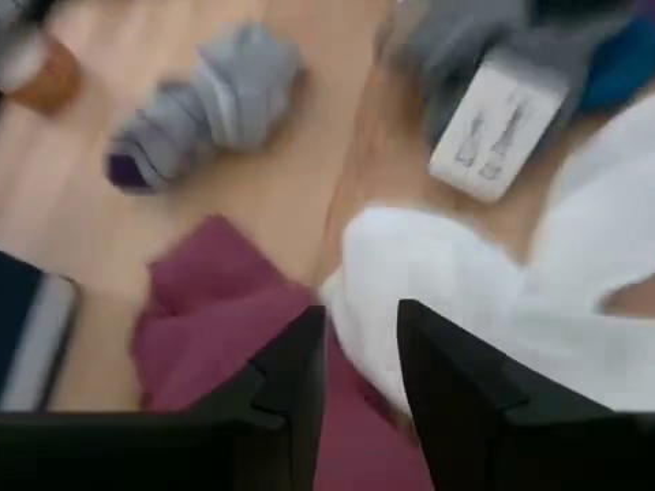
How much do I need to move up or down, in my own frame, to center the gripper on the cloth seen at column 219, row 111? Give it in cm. Up: 4.5 centimeters.
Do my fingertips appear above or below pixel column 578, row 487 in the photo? Above.
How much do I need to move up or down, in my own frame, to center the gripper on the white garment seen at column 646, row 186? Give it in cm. Up: 2.4 centimeters.
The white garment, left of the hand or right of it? Right.
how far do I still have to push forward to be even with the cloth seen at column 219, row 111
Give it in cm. 15.2 centimeters.
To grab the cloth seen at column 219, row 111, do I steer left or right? Left.
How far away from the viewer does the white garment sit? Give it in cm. 15.4 centimeters.
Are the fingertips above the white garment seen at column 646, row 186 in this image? No.
